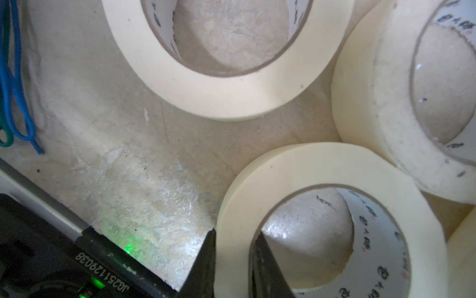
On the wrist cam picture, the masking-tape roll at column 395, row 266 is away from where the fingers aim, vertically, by 3 millimetres down.
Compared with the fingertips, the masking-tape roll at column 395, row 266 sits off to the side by 83 millimetres to the right.
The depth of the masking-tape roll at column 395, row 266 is 86 millimetres.
